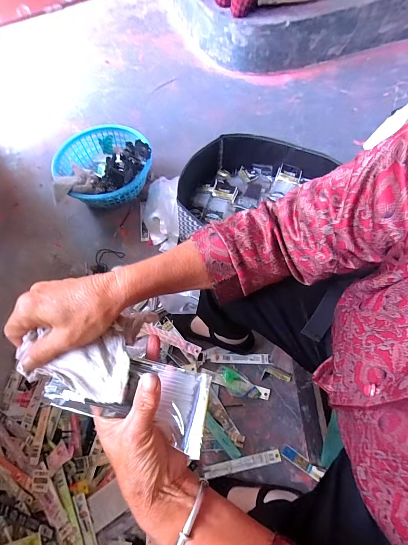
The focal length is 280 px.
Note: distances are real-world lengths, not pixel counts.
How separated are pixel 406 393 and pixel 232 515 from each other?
16.8 centimetres

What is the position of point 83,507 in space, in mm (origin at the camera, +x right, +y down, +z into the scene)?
(-261, 507, 566)

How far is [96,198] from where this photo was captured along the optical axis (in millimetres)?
913

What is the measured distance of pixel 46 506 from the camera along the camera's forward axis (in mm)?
580

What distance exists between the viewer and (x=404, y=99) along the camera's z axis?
1.279 meters

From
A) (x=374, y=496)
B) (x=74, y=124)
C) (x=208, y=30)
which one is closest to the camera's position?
(x=374, y=496)

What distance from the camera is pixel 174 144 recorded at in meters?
1.216

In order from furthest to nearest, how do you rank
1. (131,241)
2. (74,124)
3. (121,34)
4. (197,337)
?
(121,34), (74,124), (131,241), (197,337)

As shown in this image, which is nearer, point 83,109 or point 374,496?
point 374,496

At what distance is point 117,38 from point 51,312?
1.877m

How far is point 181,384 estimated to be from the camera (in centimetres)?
25.3

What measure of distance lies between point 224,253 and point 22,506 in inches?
30.51

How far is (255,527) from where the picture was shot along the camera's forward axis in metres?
0.219

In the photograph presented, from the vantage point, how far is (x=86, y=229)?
0.971 m

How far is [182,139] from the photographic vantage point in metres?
1.222

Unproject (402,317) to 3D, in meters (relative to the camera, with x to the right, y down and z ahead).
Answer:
(0.137, 0.032, 0.199)

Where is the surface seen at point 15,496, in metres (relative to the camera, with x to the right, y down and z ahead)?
(-0.445, 0.528, 0.615)

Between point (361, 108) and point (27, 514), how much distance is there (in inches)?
68.35

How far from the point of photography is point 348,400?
0.817 feet

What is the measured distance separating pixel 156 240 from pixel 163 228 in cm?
4.5

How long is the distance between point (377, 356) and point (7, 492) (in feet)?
2.823

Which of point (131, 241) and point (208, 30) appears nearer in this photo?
point (131, 241)

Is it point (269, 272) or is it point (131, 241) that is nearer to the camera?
point (269, 272)
